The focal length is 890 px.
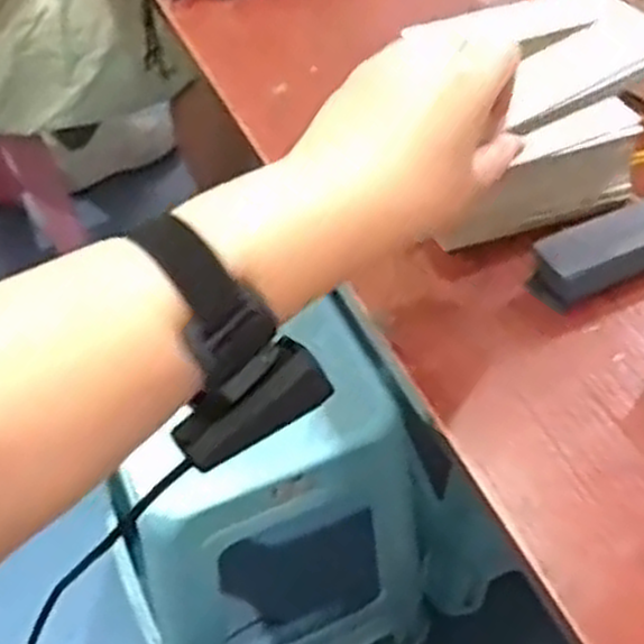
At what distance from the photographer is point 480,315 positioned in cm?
50.7

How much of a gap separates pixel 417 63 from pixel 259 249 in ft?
0.395

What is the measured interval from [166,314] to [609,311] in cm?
28.7

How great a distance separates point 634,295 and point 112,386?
32.7 cm

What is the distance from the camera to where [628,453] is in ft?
1.469

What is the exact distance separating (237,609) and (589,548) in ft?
2.688

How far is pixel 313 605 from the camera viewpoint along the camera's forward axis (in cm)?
119.9

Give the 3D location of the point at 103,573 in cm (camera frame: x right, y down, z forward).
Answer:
(-28.9, 33.6, 118.5)

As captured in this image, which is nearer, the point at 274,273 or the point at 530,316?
the point at 274,273

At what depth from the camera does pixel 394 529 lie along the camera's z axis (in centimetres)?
96.0

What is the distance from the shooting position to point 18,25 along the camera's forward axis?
3.467 ft

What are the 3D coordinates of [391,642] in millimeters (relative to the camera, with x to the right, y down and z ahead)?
(89, 412, 1117)

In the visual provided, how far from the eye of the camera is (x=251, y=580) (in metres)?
1.160

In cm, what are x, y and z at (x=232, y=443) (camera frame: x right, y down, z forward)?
(-3.8, 5.3, 38.2)

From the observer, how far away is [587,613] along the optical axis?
1.279 feet

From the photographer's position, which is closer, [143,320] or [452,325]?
[143,320]

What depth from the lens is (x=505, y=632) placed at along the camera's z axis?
1162 mm

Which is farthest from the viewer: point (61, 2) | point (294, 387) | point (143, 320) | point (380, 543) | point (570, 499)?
point (61, 2)

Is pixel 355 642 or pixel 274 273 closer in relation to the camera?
pixel 274 273

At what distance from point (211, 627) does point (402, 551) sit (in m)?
0.241

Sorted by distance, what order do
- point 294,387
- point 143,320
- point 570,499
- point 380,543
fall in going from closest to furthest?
point 143,320 < point 294,387 < point 570,499 < point 380,543

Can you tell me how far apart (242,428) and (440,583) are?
855mm

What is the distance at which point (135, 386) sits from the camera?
32.1 cm
